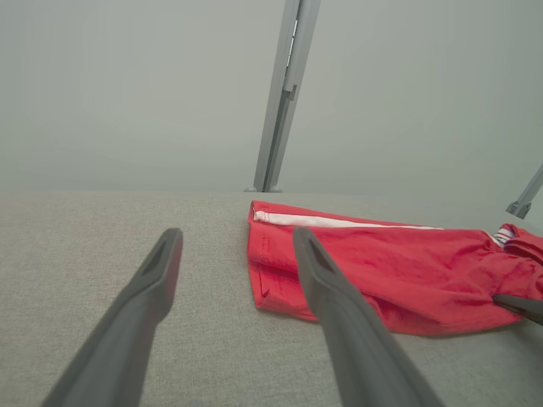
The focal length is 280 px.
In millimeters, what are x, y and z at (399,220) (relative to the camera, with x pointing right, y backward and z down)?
(186, -432, 25)

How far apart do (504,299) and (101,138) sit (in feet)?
2.160

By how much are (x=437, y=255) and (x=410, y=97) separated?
1.663ft

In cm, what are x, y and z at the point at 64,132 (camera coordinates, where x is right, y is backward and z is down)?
(-41.1, -50.8, -14.1)

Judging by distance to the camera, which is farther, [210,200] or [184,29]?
[184,29]

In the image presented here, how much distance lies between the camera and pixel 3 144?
1.583 feet

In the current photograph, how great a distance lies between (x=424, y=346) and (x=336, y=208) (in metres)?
0.226

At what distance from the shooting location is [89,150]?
540 millimetres

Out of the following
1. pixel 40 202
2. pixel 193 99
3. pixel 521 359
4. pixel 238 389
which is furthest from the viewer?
pixel 193 99

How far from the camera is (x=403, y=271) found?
0.948ft

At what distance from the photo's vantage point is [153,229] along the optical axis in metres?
0.298

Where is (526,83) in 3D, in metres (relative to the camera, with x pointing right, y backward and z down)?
(0.677, -0.768, -0.318)

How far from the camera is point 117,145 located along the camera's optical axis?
0.554 metres

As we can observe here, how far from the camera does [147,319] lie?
70 millimetres

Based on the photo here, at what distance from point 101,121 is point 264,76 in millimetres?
341

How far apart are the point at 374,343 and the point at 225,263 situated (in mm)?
216

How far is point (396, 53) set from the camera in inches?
24.16

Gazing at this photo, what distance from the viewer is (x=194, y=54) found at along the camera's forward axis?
50.4 centimetres

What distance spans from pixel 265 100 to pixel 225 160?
160 millimetres

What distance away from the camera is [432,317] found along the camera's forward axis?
237 mm

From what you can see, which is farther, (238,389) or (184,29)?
(184,29)

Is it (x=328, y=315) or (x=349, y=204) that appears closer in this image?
(x=328, y=315)

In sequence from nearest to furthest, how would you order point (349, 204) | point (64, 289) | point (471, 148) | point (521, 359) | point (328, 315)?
point (328, 315), point (64, 289), point (521, 359), point (349, 204), point (471, 148)
